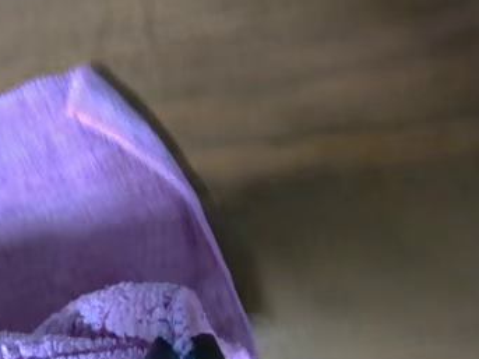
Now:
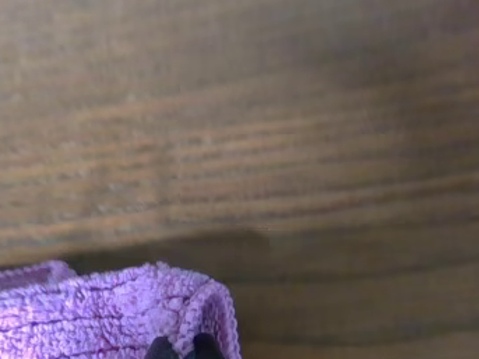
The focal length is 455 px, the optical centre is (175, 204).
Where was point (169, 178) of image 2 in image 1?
[154, 12]
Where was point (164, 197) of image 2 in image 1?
[151, 24]
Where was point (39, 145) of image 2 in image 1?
[69, 2]
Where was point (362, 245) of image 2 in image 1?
[270, 37]
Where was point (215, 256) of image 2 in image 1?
[184, 54]
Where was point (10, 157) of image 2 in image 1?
[50, 11]
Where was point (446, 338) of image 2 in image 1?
[316, 82]
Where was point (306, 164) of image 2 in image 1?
out of view
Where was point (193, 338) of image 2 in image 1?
on the gripper
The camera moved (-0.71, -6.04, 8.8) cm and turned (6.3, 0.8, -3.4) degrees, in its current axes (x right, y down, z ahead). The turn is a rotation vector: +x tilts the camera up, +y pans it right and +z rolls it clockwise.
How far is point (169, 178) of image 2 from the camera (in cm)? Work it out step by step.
Match in image 1: (154, 12)
Lens distortion: small
Without the rotation = (154, 12) rotated by (-6.3, -0.8, 3.4) degrees = (158, 67)
Shift in y = 67 - 178 = -111 px
Pixels from centre = 67 - 204 = -137 px
Depth = (focal length * move down - pixels from centre * move ahead) / shift = (455 * (-6.04) - (-137) * 8.8) / (-111) = (-2748.2 - (-1205.6)) / (-111) = -1542.6 / (-111) = 13.9 cm
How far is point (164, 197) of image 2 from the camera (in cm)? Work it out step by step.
Match in image 1: (151, 24)
Lens distortion: small
Without the rotation = (151, 24) rotated by (-6.3, -0.8, 3.4) degrees = (154, 78)
Shift in y = 78 - 197 = -119 px
Pixels from centre = 78 - 204 = -126 px
Depth = (focal length * move down - pixels from centre * move ahead) / shift = (455 * (-6.04) - (-126) * 8.8) / (-119) = (-2748.2 - (-1108.8)) / (-119) = -1639.4 / (-119) = 13.8 cm
